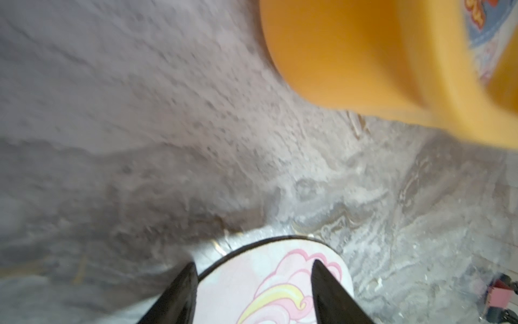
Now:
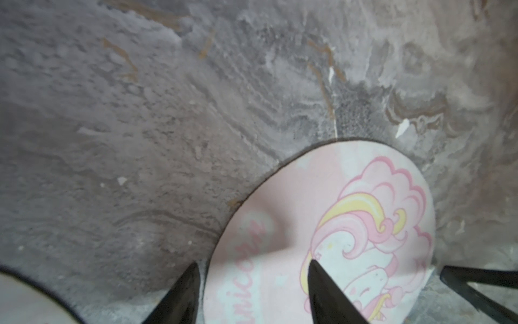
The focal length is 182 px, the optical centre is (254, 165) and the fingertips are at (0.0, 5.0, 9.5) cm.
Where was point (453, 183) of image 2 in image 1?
[365, 258]
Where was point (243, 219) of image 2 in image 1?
out of view
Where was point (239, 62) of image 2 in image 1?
[123, 266]
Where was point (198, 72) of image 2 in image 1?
[76, 294]
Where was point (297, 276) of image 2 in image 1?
out of view
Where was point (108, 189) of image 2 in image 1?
out of view
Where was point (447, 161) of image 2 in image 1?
[355, 246]
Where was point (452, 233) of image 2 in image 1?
[372, 291]
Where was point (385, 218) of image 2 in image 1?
[304, 297]
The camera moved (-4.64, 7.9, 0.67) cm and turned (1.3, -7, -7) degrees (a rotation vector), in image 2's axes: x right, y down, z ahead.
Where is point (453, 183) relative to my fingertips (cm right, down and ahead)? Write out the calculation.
Match in image 1: (365, 258)
Lens distortion: small
Without the rotation = (365, 258) rotated by (-1.3, 7, 7) degrees = (386, 287)
Parallax in y = 287 − 183 = 104 px
Pixels from centre = 287 − 165 = 122 px
Depth = (focal length × move down − pixels from centre × move ahead) ÷ parallax = (182 × 7.9 − 122 × 0.67) ÷ 104 = (1437.8 − 81.74) ÷ 104 = 1356.06 ÷ 104 = 13.0 cm
Right of the camera = (x − centre x) × depth ÷ focal length = (453 − 254) × 13.0 ÷ 182 = 14.2 cm
Down from the camera = (y − centre y) × depth ÷ focal length = (183 − 165) × 13.0 ÷ 182 = 1.3 cm
Offset = (right, down, depth) − fingertips = (14.2, 1.3, 13.0) − (0.0, 5.0, 9.5) = (14.2, -3.7, 3.5) cm
Between the fingers? no
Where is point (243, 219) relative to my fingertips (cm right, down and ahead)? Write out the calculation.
Match in image 1: out of view, so can't triangulate
Depth by eye ≈ 9.5 cm
Right of the camera = (x − centre x) × depth ÷ focal length = (243 − 254) × 9.5 ÷ 182 = -0.6 cm
Down from the camera = (y − centre y) × depth ÷ focal length = (219 − 165) × 9.5 ÷ 182 = 2.8 cm
Offset = (right, down, depth) − fingertips = (-0.6, 2.8, 9.5) − (0.0, 5.0, 9.5) = (-0.6, -2.2, 0.0) cm
Between the fingers? no
